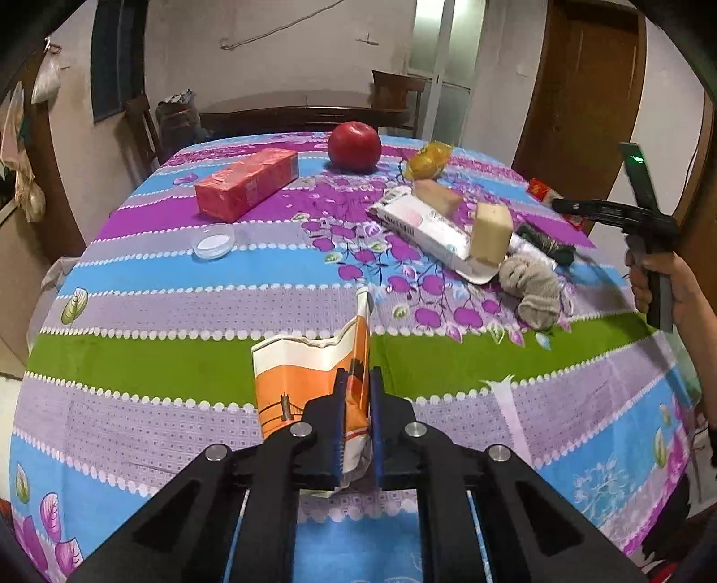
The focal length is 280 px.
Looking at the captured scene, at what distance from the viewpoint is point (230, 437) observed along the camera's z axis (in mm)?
124

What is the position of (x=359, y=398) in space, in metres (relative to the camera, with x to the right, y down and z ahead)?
(0.000, 0.037, 0.106)

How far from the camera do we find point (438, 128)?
2035 millimetres

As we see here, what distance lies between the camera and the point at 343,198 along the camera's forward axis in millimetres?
304

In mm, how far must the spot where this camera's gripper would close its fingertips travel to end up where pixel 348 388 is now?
26

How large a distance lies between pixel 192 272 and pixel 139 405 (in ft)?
0.391

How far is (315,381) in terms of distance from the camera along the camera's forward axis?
0.422ft

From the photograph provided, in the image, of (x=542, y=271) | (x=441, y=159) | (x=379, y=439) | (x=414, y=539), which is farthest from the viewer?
(x=441, y=159)

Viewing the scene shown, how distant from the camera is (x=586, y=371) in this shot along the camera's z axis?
0.575ft

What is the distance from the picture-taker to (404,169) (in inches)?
15.73

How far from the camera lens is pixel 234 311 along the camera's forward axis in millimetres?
181

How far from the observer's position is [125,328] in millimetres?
156

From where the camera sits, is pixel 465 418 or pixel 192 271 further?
pixel 192 271

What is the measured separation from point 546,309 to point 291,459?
0.217 metres

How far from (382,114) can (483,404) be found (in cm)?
114.3

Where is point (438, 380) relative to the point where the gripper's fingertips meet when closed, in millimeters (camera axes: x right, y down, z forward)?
(50, 12, 32)

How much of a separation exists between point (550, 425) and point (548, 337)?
0.083 meters

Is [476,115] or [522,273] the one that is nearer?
[522,273]

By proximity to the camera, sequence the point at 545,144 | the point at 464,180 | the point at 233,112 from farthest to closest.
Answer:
1. the point at 545,144
2. the point at 233,112
3. the point at 464,180

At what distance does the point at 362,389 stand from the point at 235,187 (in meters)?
0.234

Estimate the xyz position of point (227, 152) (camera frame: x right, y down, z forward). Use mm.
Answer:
(-242, -285, 415)

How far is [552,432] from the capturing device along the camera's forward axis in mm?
139

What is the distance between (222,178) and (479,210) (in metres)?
0.257

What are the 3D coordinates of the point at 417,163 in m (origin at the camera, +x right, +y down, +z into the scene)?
(0.088, -0.212, 0.364)

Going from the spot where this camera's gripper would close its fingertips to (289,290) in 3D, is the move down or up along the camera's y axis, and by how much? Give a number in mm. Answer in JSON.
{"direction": "up", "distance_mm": 46}

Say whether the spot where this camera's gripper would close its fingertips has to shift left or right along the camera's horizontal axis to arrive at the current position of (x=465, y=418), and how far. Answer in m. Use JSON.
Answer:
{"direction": "right", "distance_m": 0.064}

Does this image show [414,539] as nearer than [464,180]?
Yes
